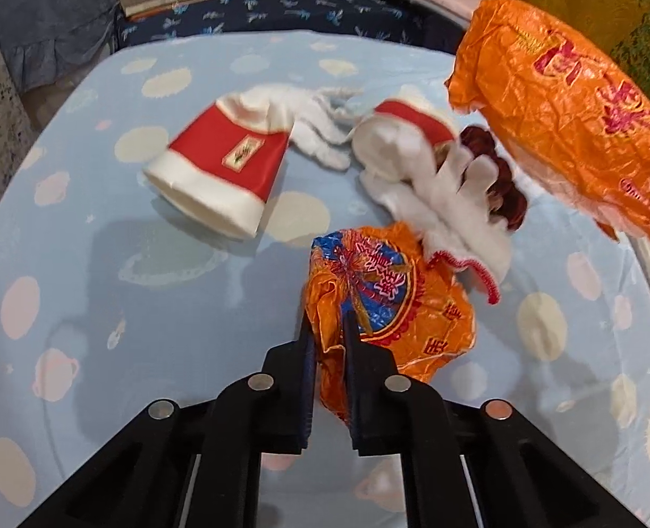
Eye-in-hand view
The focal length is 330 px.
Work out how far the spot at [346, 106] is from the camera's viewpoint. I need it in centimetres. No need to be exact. around 29 cm
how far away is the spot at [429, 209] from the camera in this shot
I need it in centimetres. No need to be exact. around 21 cm
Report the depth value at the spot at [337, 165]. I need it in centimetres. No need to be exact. around 24 cm
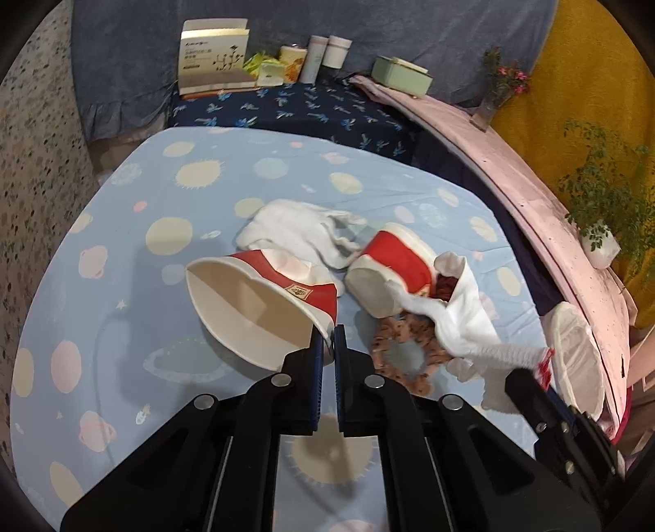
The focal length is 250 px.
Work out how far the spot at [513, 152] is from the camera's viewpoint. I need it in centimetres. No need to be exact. around 86 cm
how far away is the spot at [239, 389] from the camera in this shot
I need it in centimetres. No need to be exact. around 16 cm
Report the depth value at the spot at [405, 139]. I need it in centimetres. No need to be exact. around 71 cm
